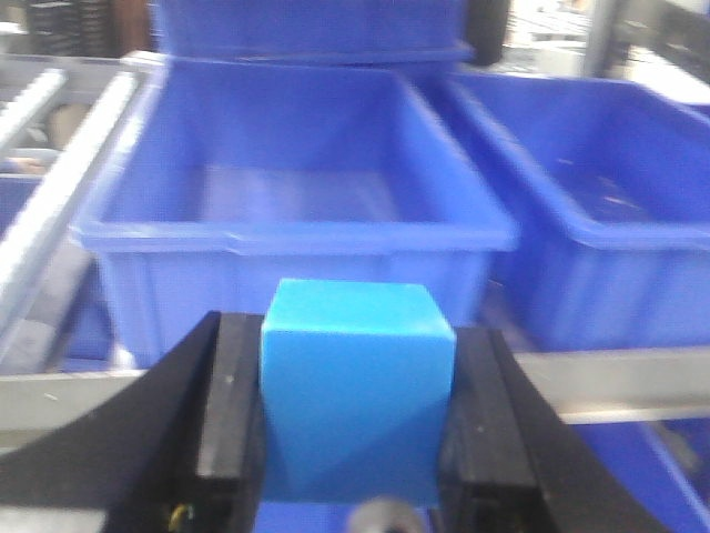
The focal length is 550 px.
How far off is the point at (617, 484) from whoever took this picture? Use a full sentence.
The point at (617, 484) lies at roughly 7.2 centimeters from the camera.

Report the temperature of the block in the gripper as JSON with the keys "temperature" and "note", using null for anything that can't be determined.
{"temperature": null, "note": "The block's temperature can't be told from a photo."}

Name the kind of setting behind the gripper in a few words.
A rack with plastic storage bins

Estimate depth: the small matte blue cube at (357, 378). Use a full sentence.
From where the picture was taken, the small matte blue cube at (357, 378) is about 9.9 centimeters away.

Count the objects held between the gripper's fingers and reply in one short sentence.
The gripper is holding one object.

